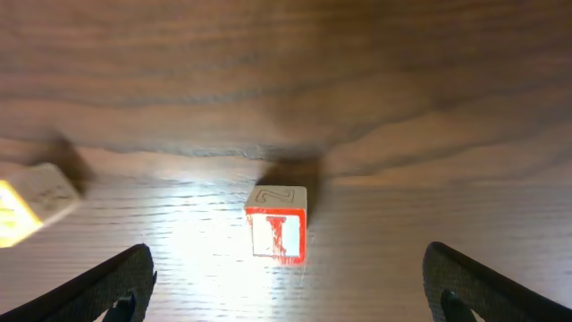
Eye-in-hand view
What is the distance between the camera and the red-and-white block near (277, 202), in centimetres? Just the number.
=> 14.1
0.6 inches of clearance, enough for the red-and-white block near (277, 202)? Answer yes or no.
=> no
